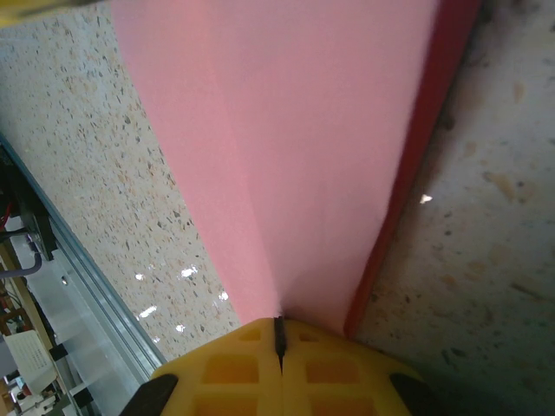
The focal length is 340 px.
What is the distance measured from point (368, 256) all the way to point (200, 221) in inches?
2.24

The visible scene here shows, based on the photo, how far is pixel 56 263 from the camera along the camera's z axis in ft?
1.14

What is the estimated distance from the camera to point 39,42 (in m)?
0.16

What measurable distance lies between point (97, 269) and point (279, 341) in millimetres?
209

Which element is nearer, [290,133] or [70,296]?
[290,133]

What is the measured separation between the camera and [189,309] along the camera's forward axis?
5.53 inches

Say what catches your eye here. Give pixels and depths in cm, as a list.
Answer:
- paper (286, 131): 6.6 cm

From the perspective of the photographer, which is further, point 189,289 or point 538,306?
point 189,289

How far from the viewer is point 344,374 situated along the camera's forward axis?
0.07 meters

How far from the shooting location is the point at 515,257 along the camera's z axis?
0.155 feet

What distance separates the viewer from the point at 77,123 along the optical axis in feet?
0.52

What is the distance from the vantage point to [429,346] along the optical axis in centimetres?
6.2

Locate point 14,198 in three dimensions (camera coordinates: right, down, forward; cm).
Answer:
(-26.1, -1.2, 33.2)

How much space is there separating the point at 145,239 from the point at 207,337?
0.05 metres

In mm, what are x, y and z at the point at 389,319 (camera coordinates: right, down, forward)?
(22, 21, 67)

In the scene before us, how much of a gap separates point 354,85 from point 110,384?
44.0 centimetres

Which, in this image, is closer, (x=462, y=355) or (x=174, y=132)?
(x=462, y=355)

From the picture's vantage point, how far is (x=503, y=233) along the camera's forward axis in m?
0.05
